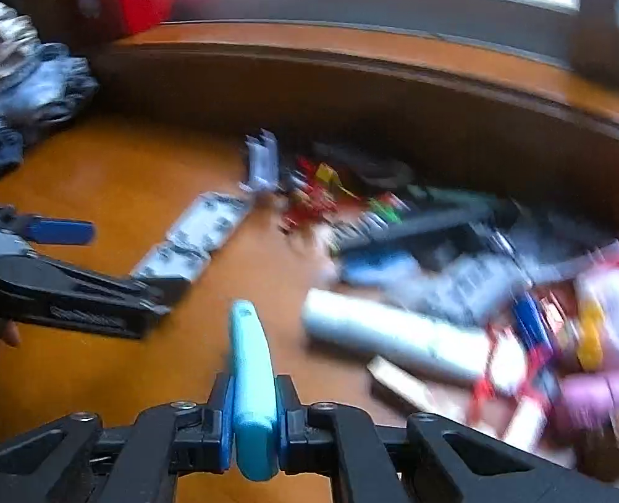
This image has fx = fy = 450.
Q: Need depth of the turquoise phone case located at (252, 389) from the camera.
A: 128 mm
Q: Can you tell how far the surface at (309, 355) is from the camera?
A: 264 mm
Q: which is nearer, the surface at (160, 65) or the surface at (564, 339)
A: the surface at (564, 339)
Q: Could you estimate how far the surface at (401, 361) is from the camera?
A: 249 mm
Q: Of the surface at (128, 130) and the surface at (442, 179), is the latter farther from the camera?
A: no
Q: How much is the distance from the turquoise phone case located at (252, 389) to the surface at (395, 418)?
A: 127 mm
